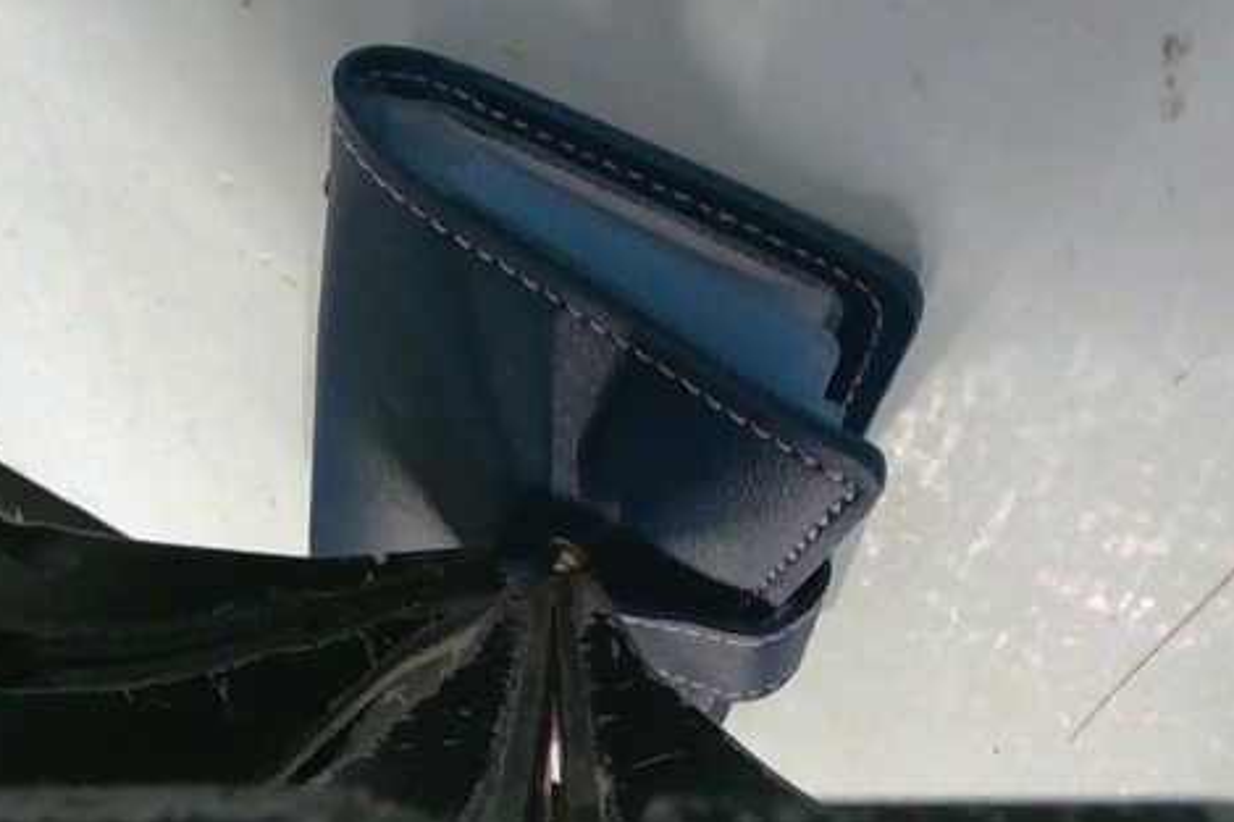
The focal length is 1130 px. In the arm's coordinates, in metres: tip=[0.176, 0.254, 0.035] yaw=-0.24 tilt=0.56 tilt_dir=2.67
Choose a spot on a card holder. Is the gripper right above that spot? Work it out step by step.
Card holder: pixel (615, 340)
Where the gripper would land: (648, 476)
Offset right in the picture ≈ 0.002 m
Offset up in the picture ≈ 0.037 m
Picture right, in the arm's axes = (cos(yaw), sin(yaw)) = (cos(-0.24), sin(-0.24)) = (0.971, -0.238)
Picture up, in the arm's axes = (-sin(yaw), cos(yaw)) = (0.238, 0.971)
Move = offset right · picture right + offset up · picture up = 0.002 · (0.971, -0.238) + 0.037 · (0.238, 0.971) = (0.011, 0.035) m
New position = tip + move = (0.176, 0.254) + (0.011, 0.035) = (0.187, 0.289) m
Length of the move = √(0.011² + 0.035²) = 0.037 m
Lined up (within 0.02 m)? 0.037 ≥ 0.02, so no
